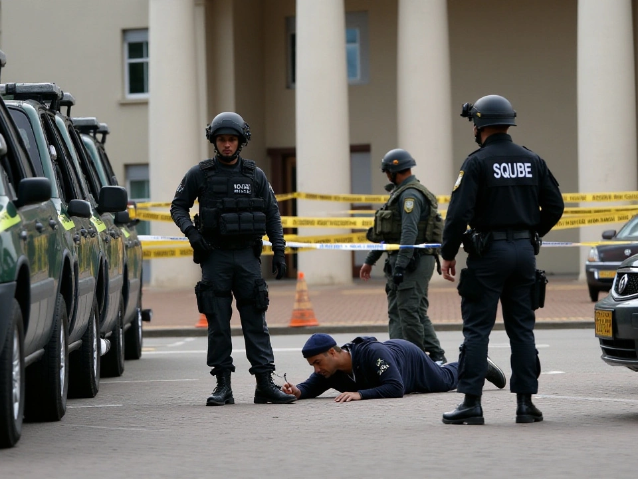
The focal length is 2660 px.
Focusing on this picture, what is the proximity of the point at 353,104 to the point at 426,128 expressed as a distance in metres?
9.75

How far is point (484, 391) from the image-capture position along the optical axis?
63.7 ft

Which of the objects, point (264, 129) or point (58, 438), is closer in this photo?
point (58, 438)

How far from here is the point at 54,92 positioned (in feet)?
67.7

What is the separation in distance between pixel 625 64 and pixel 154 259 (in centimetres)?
1292

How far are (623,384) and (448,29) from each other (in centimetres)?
4308

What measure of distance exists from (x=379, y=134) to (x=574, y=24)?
551 centimetres

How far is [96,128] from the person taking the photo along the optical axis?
2823 centimetres

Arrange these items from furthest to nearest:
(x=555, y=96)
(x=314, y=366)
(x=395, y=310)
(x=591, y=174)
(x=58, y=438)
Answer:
(x=555, y=96) → (x=591, y=174) → (x=395, y=310) → (x=314, y=366) → (x=58, y=438)

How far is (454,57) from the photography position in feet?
207

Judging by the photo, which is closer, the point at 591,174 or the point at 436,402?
the point at 436,402

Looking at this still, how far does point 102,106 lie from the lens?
209 feet

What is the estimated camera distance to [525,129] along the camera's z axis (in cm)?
6291

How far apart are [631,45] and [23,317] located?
4021 centimetres

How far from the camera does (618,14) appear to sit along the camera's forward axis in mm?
52096

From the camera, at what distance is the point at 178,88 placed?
57110 mm

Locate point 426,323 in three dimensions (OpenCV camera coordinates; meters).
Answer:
(0.96, 0.74, 23.53)

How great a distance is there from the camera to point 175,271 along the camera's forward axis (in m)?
59.3

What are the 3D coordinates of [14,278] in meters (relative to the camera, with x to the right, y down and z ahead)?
(-1.46, 0.19, 12.73)

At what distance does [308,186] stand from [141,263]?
89.9 feet

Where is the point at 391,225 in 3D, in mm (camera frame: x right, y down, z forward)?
(648, -127, 23685)

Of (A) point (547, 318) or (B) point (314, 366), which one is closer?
(B) point (314, 366)

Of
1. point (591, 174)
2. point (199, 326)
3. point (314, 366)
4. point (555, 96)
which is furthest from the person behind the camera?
point (555, 96)
